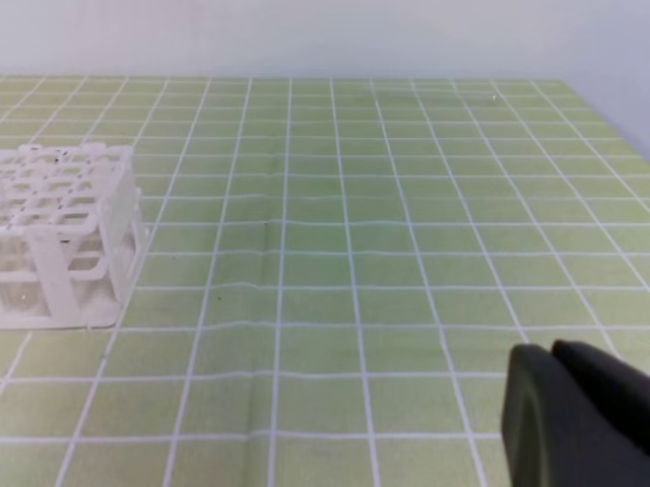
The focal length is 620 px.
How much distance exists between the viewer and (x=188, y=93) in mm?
683

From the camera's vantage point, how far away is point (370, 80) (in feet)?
2.401

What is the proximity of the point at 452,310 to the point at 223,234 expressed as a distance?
6.72 inches

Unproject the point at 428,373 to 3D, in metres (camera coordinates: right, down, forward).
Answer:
(0.061, 0.060, 0.330)

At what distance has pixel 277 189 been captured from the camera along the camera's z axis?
0.501 metres

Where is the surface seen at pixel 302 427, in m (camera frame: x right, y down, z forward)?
(-0.006, 0.080, 0.297)

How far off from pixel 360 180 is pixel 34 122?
0.332 m

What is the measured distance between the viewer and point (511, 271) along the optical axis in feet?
1.349

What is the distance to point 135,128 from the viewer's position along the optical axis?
60.0cm

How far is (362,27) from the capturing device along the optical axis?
0.713m

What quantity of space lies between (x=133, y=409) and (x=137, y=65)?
538 mm

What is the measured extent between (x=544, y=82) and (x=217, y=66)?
38.8 cm

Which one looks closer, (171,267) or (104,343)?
(104,343)

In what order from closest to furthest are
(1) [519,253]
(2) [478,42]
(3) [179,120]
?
(1) [519,253], (3) [179,120], (2) [478,42]

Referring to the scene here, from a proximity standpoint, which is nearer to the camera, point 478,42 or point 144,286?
point 144,286

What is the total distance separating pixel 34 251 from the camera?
0.323 m

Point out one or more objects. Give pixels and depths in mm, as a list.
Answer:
- green gridded mat (354, 254): 424 mm
- holder (61, 234): 324 mm

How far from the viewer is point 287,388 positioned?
12.53 inches
